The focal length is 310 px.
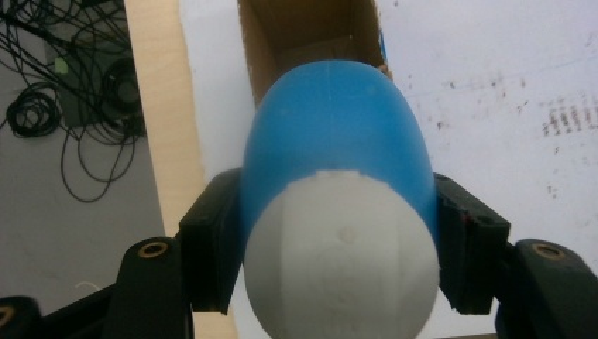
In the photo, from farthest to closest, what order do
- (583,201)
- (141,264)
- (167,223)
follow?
(167,223) → (583,201) → (141,264)

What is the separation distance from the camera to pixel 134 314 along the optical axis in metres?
0.051

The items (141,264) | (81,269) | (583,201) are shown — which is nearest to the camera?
(141,264)

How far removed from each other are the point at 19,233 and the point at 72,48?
794 millimetres

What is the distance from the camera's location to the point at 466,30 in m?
0.362

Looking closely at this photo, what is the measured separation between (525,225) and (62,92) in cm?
147.1

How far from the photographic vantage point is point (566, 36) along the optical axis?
346 millimetres

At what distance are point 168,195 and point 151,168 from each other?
800 mm

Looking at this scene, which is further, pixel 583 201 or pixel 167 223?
pixel 167 223

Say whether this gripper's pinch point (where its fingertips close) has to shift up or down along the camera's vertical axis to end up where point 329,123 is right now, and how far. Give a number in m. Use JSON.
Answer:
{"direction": "up", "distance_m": 0.019}

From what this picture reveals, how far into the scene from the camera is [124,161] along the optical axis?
3.837ft

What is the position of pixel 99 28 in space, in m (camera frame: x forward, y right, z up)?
(1.116, -0.736, 0.518)

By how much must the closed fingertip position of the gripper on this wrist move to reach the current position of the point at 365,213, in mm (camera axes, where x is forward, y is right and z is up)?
(-54, 3, -1)

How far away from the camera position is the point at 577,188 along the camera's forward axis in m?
0.350

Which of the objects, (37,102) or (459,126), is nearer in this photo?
(459,126)

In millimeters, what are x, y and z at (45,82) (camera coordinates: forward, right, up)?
(1192, -997, 343)

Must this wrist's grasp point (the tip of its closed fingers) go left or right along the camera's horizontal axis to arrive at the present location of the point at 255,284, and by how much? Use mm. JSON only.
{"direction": "left", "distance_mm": 19}

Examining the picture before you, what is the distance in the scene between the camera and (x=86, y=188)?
3.950ft

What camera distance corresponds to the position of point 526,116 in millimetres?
355

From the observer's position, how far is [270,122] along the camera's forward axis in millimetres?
82

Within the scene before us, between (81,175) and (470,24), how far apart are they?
4.513 feet

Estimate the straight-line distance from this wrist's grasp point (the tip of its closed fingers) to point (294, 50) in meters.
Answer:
0.305

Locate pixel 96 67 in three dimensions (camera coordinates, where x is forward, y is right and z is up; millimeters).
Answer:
(1122, -750, 380)

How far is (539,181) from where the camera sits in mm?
355

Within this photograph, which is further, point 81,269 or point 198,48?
point 81,269

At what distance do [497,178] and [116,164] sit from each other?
124.6cm

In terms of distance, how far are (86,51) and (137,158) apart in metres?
0.435
